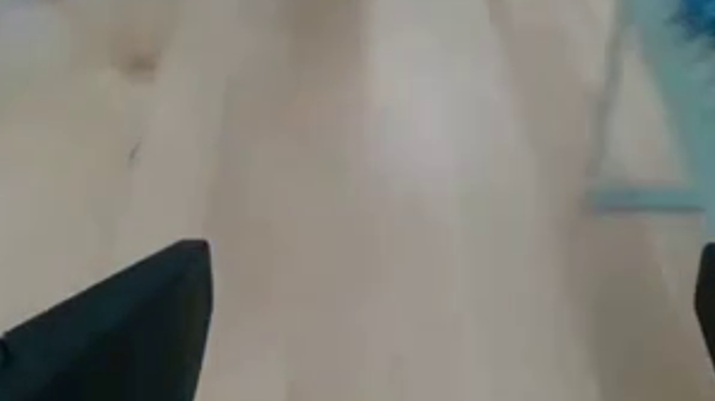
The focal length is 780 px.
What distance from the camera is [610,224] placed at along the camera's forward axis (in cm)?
41.8

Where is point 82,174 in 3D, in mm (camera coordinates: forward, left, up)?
(463, 160, 16)

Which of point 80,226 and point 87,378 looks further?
point 80,226

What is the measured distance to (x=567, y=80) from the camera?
0.51 meters

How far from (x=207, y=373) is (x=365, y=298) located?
8.2 centimetres

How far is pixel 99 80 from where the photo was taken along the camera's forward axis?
0.53 meters

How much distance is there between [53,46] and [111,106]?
0.301 feet

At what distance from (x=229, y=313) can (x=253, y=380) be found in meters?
0.04

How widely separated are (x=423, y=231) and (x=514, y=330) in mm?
77

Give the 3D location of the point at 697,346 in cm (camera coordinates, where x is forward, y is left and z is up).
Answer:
(36.2, -15.9, -6.8)

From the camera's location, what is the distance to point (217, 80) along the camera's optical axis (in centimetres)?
52.5

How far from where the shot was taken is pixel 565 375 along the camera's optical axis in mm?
355

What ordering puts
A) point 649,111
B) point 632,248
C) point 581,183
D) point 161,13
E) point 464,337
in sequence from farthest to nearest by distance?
point 161,13 > point 649,111 > point 581,183 > point 632,248 > point 464,337

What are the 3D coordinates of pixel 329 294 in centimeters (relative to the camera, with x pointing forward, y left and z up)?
(39.3, 1.3, -4.6)

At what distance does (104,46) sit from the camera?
0.56m

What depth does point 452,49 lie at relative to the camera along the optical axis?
54.2cm

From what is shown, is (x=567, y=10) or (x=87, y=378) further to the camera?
(x=567, y=10)

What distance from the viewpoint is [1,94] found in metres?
0.52

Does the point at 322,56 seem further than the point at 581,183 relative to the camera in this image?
Yes

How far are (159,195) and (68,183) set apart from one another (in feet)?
0.18

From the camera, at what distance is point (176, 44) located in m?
0.56

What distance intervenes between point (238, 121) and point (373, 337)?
0.18 meters

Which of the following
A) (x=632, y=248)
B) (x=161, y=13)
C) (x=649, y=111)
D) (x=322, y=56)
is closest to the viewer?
(x=632, y=248)
